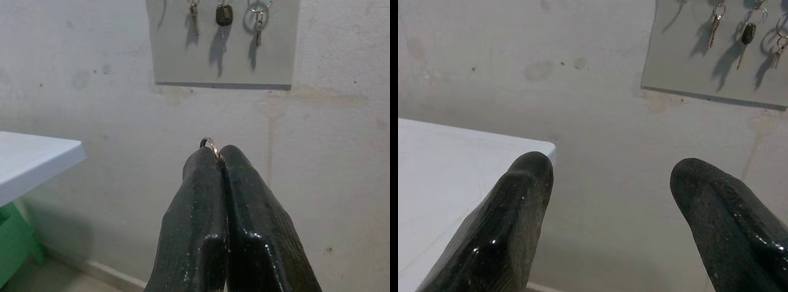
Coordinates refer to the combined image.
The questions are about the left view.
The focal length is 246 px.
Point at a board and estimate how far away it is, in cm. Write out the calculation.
Location: (223, 60)
Edges: (150, 44), (295, 44)
Size in pixels = 295 − 150 = 145 px
Real size ≈ 30.0 cm
Depth = focal length × real size / size in pixels = 246 × 30.0 / 145 = 50.9 cm
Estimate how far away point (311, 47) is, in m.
0.42
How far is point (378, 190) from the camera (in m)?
0.46
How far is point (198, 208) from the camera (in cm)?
6.2
